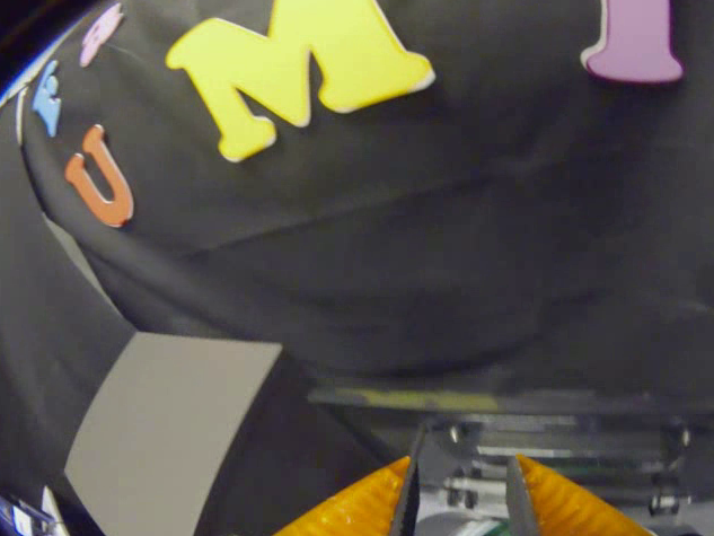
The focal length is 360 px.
Tell me which of point (543,409) and point (675,343) is more distant from the lens. Answer: point (675,343)
Give me the depth of point (490,340). Report lengths in meters. Answer: 0.785
Which one is closer up, point (473,372) or point (467,161)? Answer: point (467,161)
